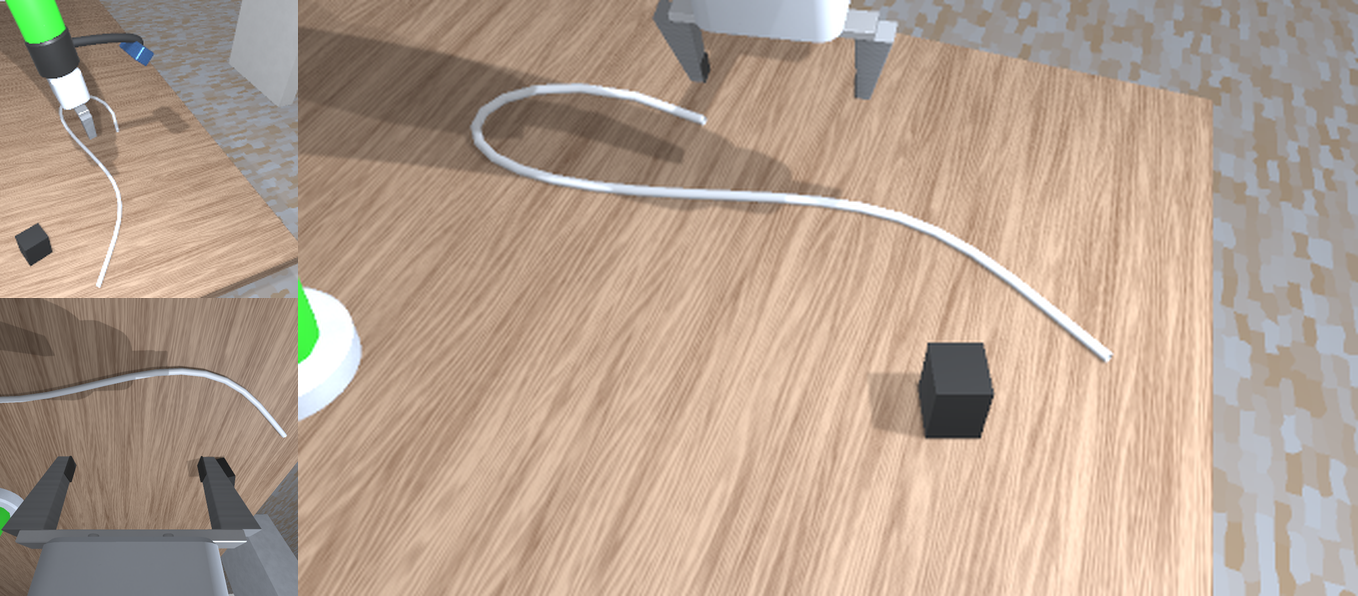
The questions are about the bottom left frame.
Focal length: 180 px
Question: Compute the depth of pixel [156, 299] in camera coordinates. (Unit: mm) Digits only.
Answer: 162

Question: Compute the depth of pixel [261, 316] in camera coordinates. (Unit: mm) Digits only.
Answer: 177

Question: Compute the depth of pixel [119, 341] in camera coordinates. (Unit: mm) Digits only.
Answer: 180

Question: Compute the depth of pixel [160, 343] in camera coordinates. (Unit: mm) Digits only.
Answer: 184

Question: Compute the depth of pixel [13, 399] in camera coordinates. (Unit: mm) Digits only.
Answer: 199

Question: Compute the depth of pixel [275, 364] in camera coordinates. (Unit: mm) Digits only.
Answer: 207

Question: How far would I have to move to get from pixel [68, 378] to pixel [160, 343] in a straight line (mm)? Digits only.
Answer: 105

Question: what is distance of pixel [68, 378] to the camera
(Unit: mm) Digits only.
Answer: 197

